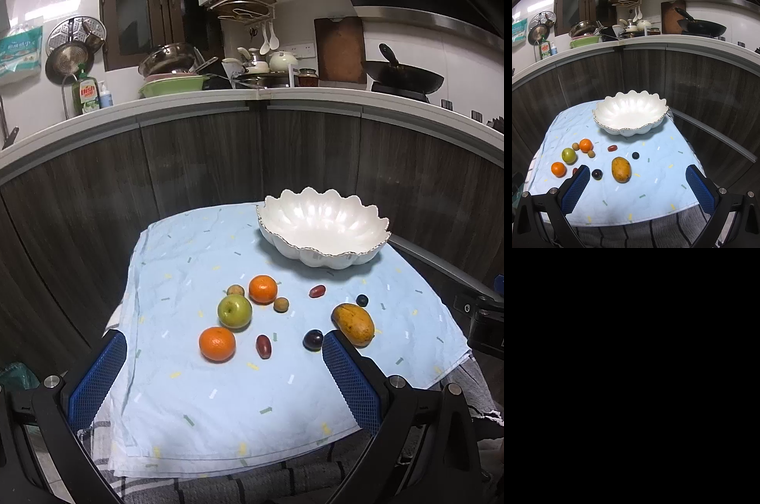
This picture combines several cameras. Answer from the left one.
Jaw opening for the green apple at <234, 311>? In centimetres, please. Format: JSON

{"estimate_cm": 4.8}

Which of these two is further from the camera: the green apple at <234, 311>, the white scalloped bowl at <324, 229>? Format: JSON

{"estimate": "white scalloped bowl"}

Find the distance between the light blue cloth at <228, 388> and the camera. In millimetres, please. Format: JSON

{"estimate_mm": 260}

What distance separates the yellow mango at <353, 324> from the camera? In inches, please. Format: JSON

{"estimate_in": 10.8}

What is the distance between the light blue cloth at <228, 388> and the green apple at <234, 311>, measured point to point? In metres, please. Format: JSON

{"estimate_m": 0.102}

